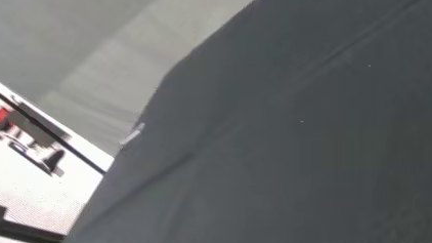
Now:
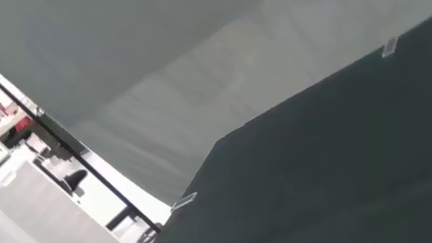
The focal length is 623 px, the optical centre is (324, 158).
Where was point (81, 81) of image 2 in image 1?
[39, 51]
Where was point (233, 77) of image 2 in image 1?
[195, 30]
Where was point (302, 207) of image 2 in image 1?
[241, 108]
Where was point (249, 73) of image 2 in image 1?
[210, 24]
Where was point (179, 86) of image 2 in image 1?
[141, 46]
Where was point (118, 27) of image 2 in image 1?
out of view
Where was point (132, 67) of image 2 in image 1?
[89, 30]
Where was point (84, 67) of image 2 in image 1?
[40, 36]
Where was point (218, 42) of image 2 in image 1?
out of view
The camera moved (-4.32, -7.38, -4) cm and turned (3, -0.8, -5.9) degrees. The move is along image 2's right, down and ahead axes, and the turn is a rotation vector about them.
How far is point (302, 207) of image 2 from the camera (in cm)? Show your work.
In image 1: (241, 108)
Lens distortion: small
With the camera's turn undone = (241, 108) rotated by (-3, 0.8, 5.9) degrees = (254, 133)
Shift in y = 133 - 207 = -74 px
Pixels from centre = 133 - 158 = -25 px
Depth = (focal length × move down - pixels from centre × move ahead) / shift = (623 × (-7.38) - (-25) × (-4)) / (-74) = (-4597.74 - 100) / (-74) = -4697.74 / (-74) = 63.5 cm
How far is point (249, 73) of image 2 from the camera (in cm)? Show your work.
In image 1: (210, 24)
Lens distortion: small
With the camera's turn undone = (210, 24) rotated by (-3, 0.8, 5.9) degrees = (233, 48)
Shift in y = 48 - 73 = -25 px
Pixels from centre = 48 - 158 = -110 px
Depth = (focal length × move down - pixels from centre × move ahead) / shift = (623 × (-7.38) - (-110) × (-4)) / (-25) = (-4597.74 - 440) / (-25) = -5037.74 / (-25) = 201.5 cm
